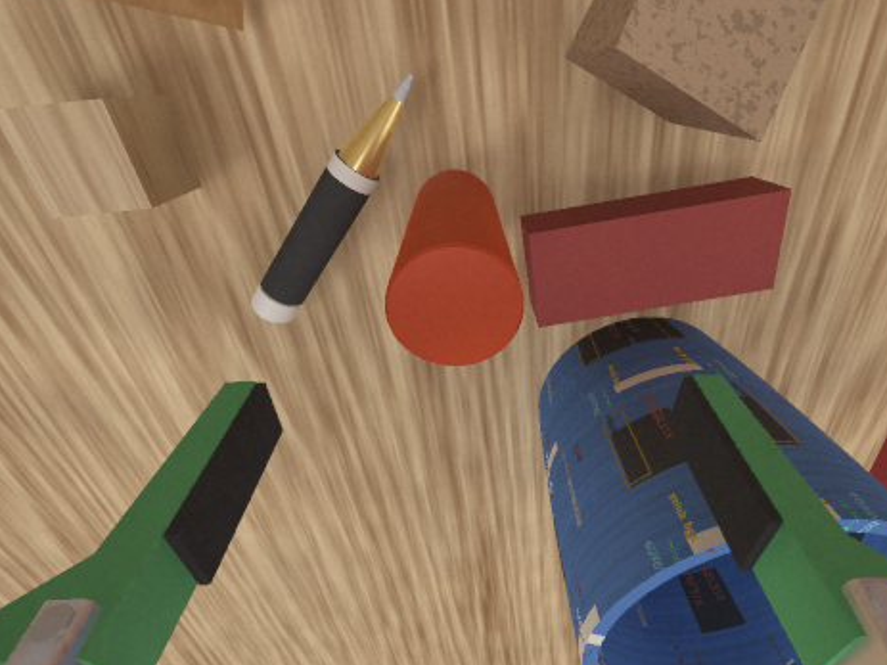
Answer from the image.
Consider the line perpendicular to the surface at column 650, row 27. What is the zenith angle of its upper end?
~22°.
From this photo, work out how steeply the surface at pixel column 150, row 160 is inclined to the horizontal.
~90°.
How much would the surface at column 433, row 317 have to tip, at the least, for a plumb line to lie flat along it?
~90°.
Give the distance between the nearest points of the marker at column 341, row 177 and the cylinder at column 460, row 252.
~1.5 centimeters.
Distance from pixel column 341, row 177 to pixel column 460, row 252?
~8.1 centimeters.
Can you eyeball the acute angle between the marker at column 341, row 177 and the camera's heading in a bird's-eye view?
~32°.
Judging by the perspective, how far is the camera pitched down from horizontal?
~59°.
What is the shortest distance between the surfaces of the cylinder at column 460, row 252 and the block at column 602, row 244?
~1.1 centimeters.
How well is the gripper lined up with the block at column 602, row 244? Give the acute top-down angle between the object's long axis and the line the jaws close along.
~9°.
